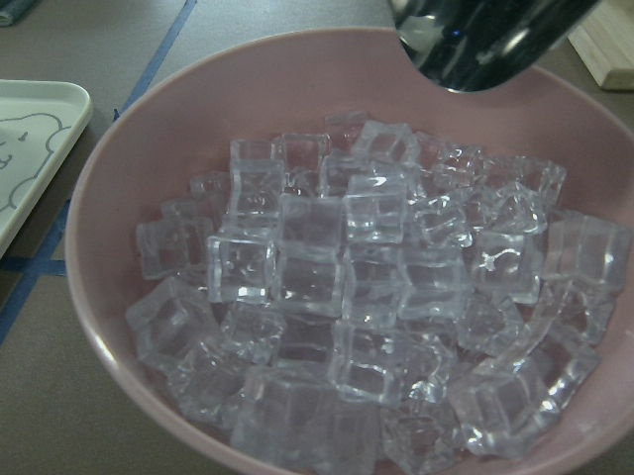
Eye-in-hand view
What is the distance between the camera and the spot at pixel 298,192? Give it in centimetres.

Around 21.2 cm.

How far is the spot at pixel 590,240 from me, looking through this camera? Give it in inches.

About 6.9 in.

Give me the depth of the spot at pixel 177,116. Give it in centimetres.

Estimated at 20.4 cm.

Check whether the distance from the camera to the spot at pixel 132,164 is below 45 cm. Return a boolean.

True

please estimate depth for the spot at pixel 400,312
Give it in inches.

Roughly 6.7 in.

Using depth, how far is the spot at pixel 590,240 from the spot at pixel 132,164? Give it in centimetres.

It comes to 18.1 cm.

